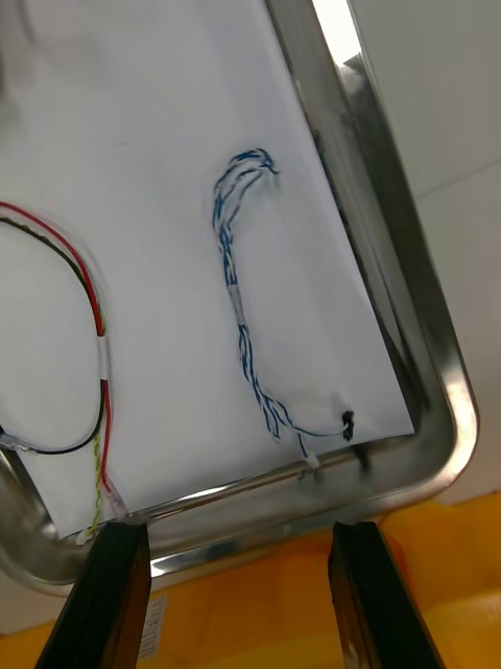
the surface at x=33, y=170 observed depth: 0.188 meters
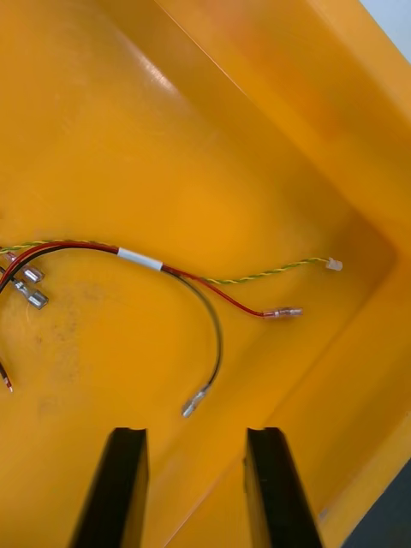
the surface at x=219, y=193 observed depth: 0.182 meters
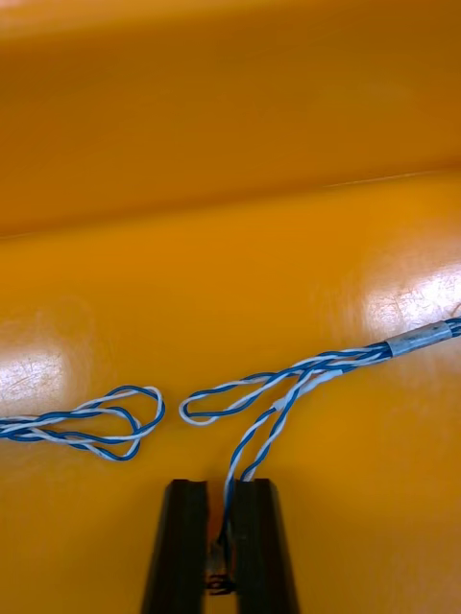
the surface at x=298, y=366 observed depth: 0.115 meters
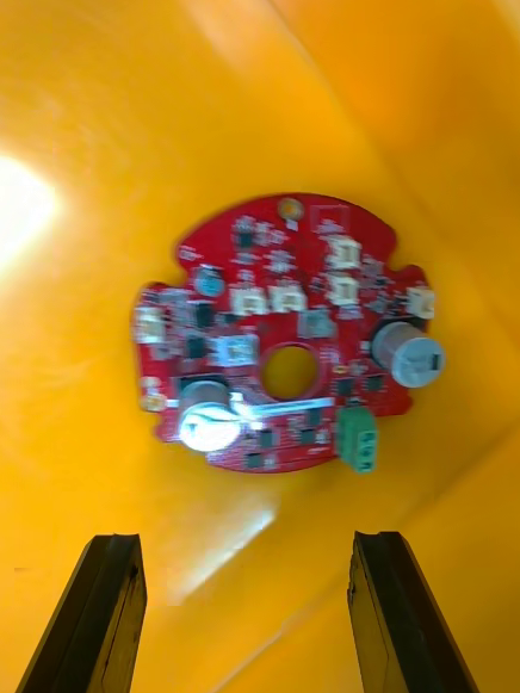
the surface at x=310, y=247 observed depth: 0.133 meters
